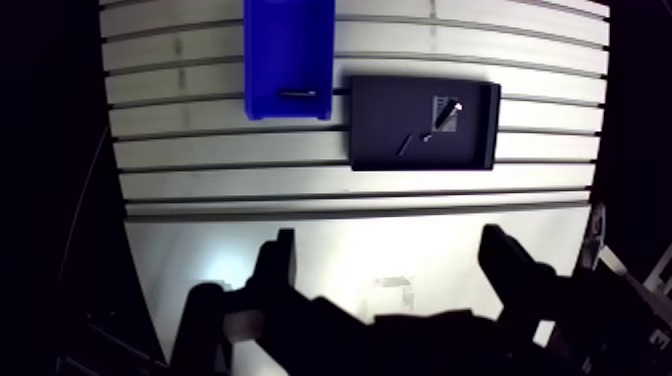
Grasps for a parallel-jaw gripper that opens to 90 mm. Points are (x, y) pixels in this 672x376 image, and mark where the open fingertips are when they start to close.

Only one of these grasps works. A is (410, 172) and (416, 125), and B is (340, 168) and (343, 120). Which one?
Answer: A

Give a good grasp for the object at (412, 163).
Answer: [[423, 121], [449, 173]]

